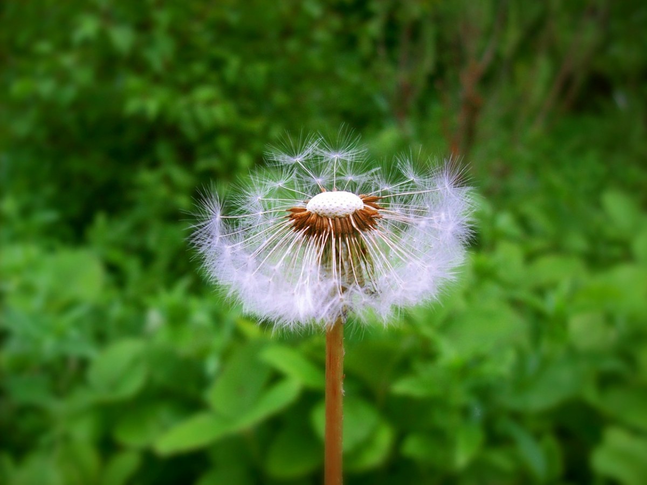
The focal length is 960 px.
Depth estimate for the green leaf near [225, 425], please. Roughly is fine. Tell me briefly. From where the picture was taken, the green leaf near [225, 425] is about 13in away.
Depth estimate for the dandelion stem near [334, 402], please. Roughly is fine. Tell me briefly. From where the picture was taken, the dandelion stem near [334, 402] is about 6in away.
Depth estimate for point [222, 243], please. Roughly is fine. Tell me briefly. From where the picture was taken, point [222, 243] is about 7in away.
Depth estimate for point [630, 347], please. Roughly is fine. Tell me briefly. From where the picture was taken, point [630, 347] is about 16in away.
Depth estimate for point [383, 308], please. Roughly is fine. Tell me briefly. From where the picture was taken, point [383, 308] is about 7in away.
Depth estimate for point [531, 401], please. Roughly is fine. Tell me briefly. From where the picture was taken, point [531, 401] is about 14in away.
